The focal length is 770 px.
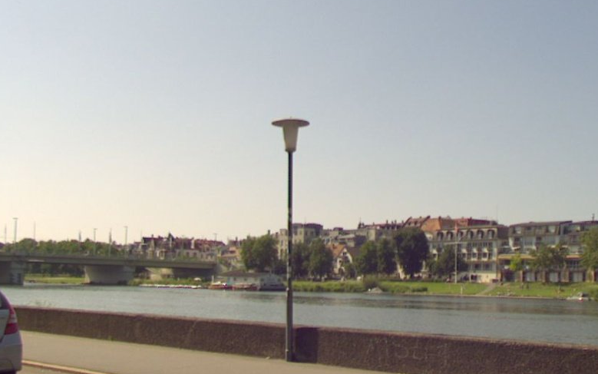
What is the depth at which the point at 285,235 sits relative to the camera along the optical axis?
501 inches

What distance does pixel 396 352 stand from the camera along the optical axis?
441 inches

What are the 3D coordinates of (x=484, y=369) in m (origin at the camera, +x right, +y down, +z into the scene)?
(2.53, 2.41, 10.19)

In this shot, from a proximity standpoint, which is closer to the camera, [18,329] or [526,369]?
[18,329]

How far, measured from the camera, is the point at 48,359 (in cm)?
893

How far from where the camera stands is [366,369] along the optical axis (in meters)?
11.5

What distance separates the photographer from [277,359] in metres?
12.8

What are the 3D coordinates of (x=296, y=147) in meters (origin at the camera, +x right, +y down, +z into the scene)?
(-0.03, -0.66, 13.20)

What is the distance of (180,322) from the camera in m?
14.7

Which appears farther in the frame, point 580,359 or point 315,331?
point 315,331

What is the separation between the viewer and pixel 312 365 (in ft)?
40.2

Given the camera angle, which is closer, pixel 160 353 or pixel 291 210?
pixel 291 210

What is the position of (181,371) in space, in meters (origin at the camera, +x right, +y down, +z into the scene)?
(-1.78, 2.73, 11.59)

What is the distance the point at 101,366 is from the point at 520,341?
6.56 metres

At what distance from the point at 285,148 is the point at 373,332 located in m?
3.30

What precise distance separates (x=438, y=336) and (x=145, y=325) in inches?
264

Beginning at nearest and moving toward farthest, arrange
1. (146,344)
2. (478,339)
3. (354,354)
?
1. (478,339)
2. (354,354)
3. (146,344)

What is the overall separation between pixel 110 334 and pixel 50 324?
7.27 metres

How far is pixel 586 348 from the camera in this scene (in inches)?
371

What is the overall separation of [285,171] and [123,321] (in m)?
5.43

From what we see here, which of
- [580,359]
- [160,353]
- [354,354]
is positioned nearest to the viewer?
[580,359]

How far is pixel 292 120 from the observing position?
12.7 m

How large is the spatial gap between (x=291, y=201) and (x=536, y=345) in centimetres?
482
